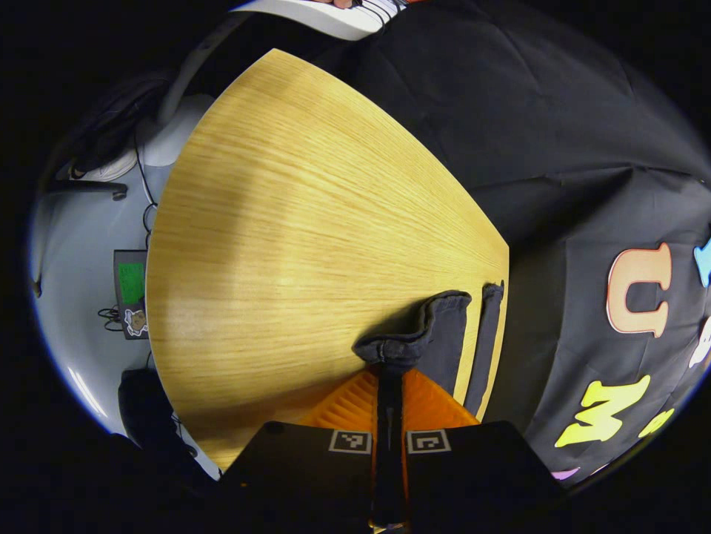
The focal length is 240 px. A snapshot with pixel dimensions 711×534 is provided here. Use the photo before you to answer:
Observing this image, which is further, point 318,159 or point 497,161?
point 497,161

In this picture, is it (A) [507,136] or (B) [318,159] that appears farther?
(A) [507,136]

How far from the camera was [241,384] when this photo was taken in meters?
0.08

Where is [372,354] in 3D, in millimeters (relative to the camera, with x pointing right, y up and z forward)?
(9, -59, 132)

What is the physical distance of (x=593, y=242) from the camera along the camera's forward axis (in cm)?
39.8

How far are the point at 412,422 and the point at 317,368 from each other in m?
0.06

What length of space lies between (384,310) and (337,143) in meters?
0.12

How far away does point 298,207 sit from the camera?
0.10m

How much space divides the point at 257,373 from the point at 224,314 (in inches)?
1.27

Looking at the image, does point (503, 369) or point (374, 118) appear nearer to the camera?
point (374, 118)

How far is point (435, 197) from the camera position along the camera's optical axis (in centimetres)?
20.2

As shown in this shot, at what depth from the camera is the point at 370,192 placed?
0.14m

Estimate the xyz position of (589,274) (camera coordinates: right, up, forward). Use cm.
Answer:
(62.1, -2.0, 40.6)

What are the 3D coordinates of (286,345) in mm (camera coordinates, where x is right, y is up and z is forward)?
(-32, -39, 98)

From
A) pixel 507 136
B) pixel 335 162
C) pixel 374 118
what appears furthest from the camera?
pixel 507 136

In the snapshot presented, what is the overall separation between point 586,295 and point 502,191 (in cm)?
44.3

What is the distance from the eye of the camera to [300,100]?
0.303ft

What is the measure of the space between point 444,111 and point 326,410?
70.5 centimetres

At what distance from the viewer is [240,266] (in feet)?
0.27

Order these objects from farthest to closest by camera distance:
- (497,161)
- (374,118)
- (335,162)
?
(497,161) → (374,118) → (335,162)

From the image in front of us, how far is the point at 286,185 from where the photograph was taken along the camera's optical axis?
9.6 centimetres

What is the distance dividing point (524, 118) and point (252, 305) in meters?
0.70

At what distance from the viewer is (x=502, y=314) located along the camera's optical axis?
0.53 metres
